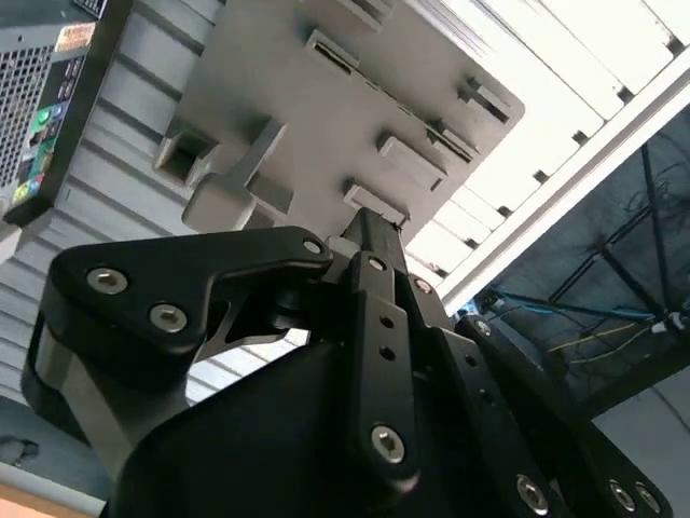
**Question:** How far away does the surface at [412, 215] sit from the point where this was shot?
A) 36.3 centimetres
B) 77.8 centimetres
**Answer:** A

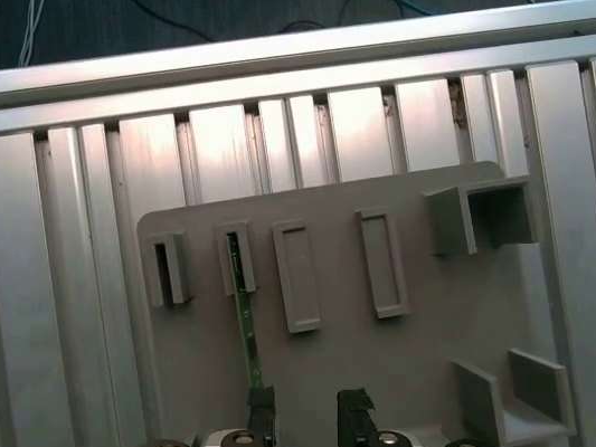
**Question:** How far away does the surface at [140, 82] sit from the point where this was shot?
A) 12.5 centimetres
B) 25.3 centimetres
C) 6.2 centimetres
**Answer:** B

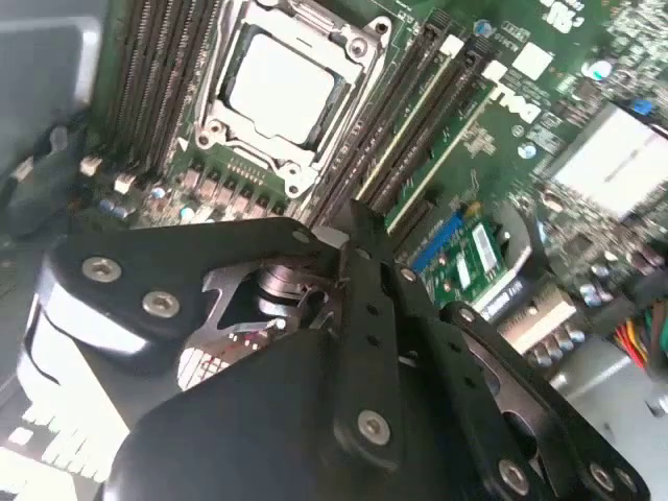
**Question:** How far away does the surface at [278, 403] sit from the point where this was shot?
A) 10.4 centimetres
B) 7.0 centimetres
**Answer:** B

